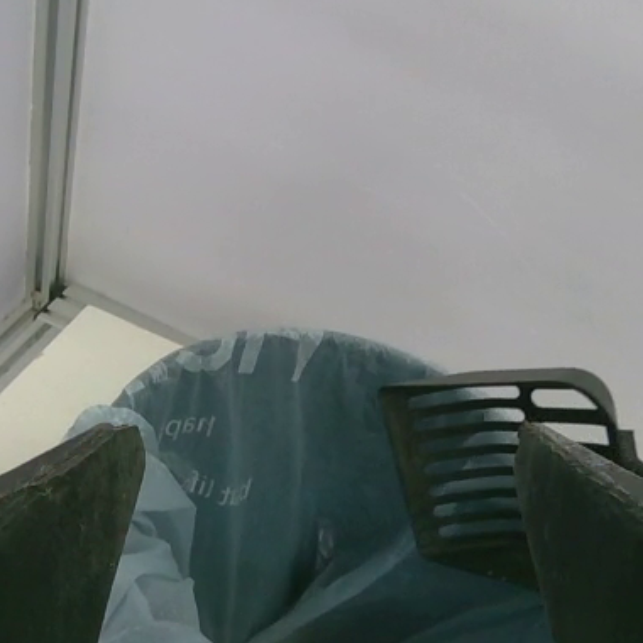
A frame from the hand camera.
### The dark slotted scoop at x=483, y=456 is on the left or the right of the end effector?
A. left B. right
B. right

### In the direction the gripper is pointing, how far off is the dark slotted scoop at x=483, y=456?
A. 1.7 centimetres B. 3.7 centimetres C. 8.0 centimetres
C. 8.0 centimetres

